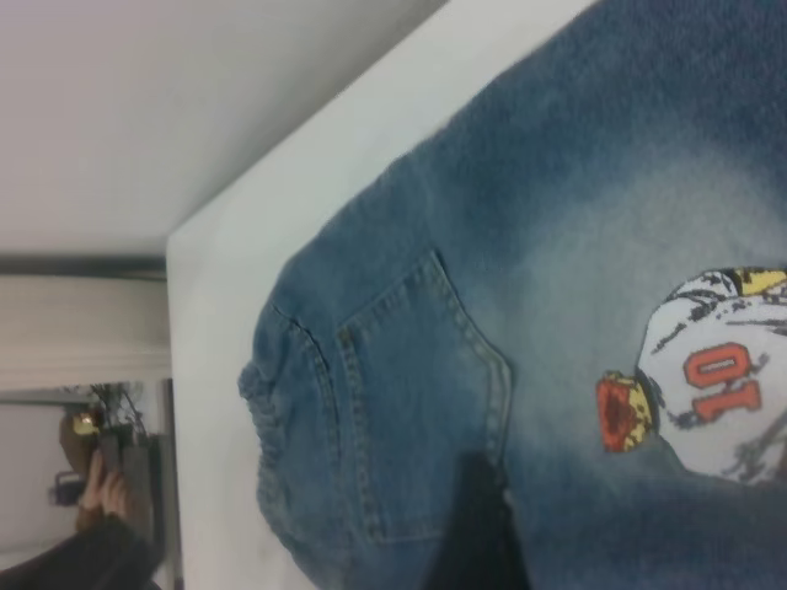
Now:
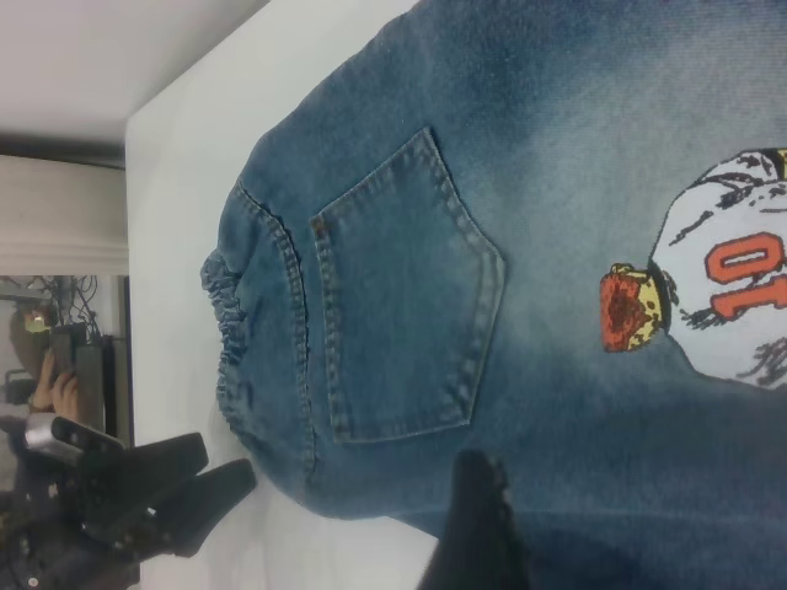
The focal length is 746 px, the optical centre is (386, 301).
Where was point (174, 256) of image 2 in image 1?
[213, 362]
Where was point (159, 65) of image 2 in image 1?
[194, 189]
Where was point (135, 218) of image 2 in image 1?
[177, 326]
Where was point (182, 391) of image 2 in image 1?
[225, 494]
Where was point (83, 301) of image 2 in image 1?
[129, 402]
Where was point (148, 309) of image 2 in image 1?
[190, 413]
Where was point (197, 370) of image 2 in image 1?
[238, 473]
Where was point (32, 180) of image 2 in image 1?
[80, 295]
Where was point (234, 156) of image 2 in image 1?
[265, 269]
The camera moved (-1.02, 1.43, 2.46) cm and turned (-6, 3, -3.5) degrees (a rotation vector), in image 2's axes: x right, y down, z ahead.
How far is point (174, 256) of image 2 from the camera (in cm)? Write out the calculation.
Same point in image 1: (213, 362)
Lens distortion: small
Corrected for the turn = (213, 362) rotated by (6, -3, 3.5) degrees = (171, 272)
Disparity in y = 272 - 256 = 16 px
Pixels from centre = 272 - 301 = -29 px
Depth = (focal length · move down - pixels from centre · move ahead) / disparity = (746 · 1.43 - (-29) · 2.46) / 16 = (1066.78 - (-71.34)) / 16 = 1138.12 / 16 = 71.1 cm
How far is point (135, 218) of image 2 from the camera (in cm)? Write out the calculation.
Same point in image 1: (177, 326)
Lens distortion: small
Corrected for the turn = (177, 326) rotated by (6, -3, 3.5) degrees = (135, 233)
Disparity in y = 233 - 218 = 15 px
Pixels from centre = 233 - 301 = -68 px
Depth = (focal length · move down - pixels from centre · move ahead) / disparity = (746 · 1.43 - (-68) · 2.46) / 15 = (1066.78 - (-167.28)) / 15 = 1234.06 / 15 = 82.3 cm
